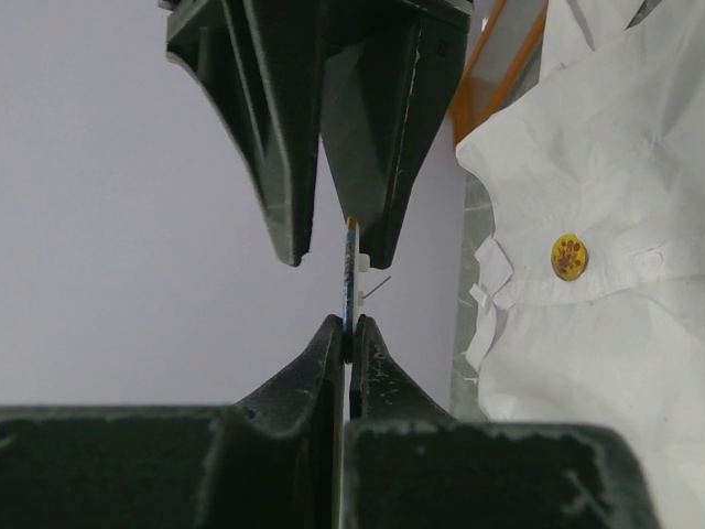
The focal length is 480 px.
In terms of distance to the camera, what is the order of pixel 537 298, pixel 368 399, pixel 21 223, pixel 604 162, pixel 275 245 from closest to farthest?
pixel 368 399 < pixel 275 245 < pixel 604 162 < pixel 537 298 < pixel 21 223

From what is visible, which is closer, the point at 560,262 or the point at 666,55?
the point at 666,55

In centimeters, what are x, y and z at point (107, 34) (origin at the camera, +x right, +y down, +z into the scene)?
(-34.6, -32.5, 68.4)

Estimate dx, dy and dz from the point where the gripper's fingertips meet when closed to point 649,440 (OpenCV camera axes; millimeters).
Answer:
(205, 103, 167)

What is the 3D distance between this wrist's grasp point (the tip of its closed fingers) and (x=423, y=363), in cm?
59.6

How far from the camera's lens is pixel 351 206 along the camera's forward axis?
0.527 feet

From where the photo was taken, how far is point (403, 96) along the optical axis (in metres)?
0.14

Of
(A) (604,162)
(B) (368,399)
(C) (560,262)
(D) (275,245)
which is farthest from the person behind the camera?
(C) (560,262)

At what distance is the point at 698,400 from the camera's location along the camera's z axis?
278mm

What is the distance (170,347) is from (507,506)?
682 millimetres

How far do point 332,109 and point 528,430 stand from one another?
0.16 metres

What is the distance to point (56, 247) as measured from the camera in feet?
2.07

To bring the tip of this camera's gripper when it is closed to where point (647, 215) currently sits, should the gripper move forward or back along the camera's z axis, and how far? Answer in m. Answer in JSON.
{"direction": "forward", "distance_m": 0.203}

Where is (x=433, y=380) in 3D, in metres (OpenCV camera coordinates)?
(0.124, 0.177, 0.718)

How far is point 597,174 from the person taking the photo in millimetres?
426

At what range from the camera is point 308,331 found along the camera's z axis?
0.70m

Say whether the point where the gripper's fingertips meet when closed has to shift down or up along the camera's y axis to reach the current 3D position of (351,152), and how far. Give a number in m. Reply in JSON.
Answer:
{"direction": "up", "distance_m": 0.057}

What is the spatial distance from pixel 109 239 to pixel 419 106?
0.61 m

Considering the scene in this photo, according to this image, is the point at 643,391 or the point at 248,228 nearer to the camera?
the point at 643,391

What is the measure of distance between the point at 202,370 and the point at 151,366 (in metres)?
0.07

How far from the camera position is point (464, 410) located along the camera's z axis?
65.3 centimetres

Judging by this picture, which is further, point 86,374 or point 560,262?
point 86,374

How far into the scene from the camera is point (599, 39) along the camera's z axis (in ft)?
1.51

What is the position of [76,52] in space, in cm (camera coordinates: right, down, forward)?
(-38.0, -29.3, 66.8)

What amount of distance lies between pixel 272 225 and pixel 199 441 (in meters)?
0.11

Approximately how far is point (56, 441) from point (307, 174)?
106 mm

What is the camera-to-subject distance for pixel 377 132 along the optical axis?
5.99 inches
